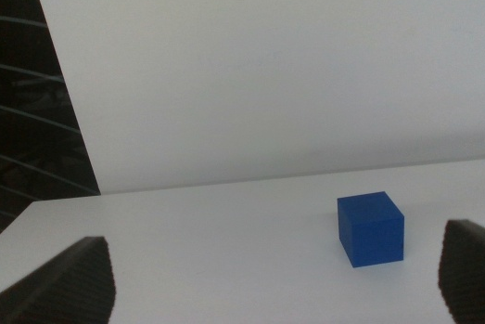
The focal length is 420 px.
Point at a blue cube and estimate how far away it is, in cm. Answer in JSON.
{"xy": [371, 217], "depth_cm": 39.4}
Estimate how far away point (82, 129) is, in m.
0.596
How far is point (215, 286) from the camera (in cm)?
40.2
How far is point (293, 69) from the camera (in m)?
0.567
